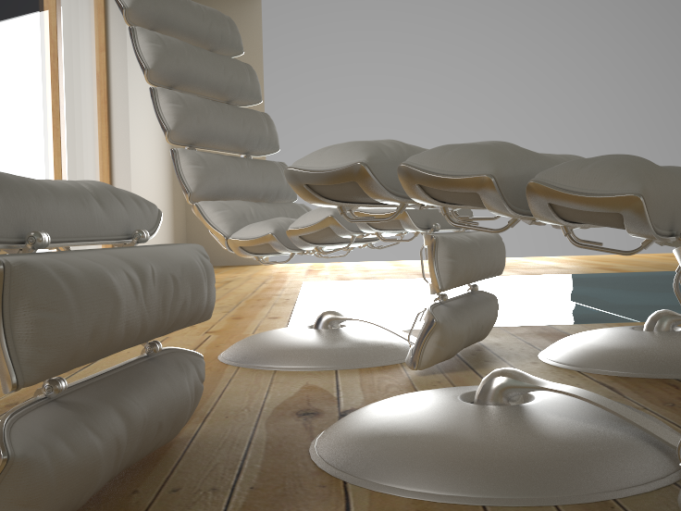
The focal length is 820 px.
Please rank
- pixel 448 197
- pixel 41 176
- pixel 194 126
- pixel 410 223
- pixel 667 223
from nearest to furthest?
pixel 667 223
pixel 448 197
pixel 410 223
pixel 194 126
pixel 41 176

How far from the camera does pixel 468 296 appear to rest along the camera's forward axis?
80.6 inches

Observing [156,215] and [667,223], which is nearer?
[667,223]

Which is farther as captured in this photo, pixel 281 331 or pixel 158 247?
pixel 281 331

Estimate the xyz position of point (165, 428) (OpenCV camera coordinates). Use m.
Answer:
(-0.23, 0.23, 1.10)

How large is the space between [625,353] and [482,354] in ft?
1.27

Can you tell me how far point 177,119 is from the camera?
1.97 m

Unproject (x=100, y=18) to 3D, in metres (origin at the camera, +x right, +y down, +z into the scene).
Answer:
(-1.54, -1.53, 5.31)

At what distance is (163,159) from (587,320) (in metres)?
4.57

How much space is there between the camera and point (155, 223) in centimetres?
128

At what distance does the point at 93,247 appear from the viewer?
5.04 meters

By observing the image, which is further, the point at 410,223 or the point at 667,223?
the point at 410,223

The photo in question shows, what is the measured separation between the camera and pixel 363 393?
5.17 ft

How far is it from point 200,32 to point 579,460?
169 centimetres

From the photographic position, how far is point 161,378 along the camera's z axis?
1.13m

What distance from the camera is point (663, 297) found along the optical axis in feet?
10.8

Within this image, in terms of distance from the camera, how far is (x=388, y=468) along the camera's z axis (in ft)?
3.33

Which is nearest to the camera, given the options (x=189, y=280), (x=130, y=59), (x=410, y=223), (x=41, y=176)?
(x=189, y=280)

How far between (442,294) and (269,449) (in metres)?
0.74

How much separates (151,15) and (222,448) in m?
1.27

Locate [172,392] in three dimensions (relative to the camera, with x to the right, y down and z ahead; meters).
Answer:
(-0.23, 0.19, 1.13)

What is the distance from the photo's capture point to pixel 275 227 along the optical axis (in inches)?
74.1

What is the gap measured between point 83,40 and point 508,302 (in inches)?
122
